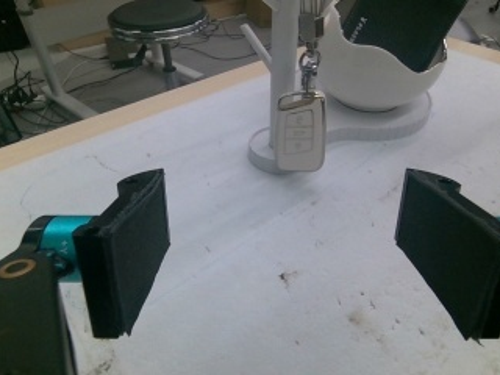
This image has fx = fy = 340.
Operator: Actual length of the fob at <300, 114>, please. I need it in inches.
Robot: It's 2.5 inches long.
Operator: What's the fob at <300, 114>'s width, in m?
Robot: Best guess: 0.039 metres.
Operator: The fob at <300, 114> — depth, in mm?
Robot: 257 millimetres, roughly.
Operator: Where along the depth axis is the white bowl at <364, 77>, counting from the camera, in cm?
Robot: Around 31.0 centimetres.
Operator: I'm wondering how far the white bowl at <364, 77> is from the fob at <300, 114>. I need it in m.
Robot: roughly 0.096 metres
